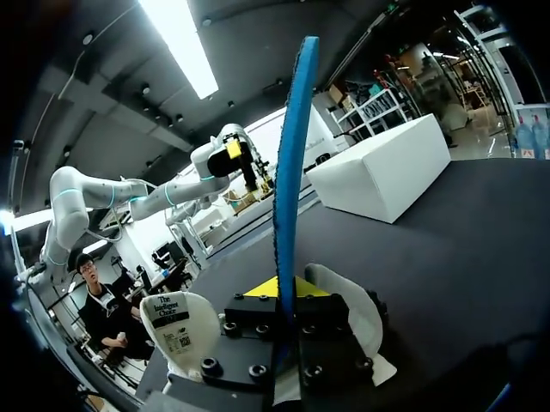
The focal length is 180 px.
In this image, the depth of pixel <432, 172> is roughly 0.31 meters.
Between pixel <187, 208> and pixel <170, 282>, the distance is 0.81 meters.
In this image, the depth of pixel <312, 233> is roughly 0.51 meters.
